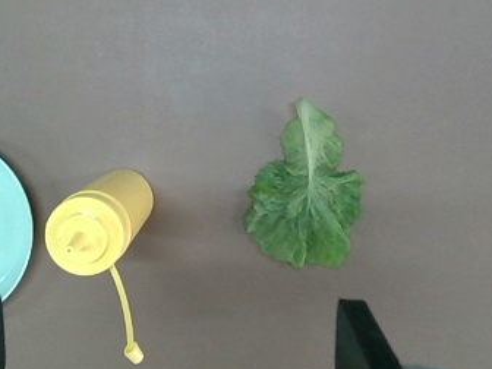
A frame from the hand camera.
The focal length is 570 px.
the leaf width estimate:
11 centimetres
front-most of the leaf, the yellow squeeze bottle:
the yellow squeeze bottle
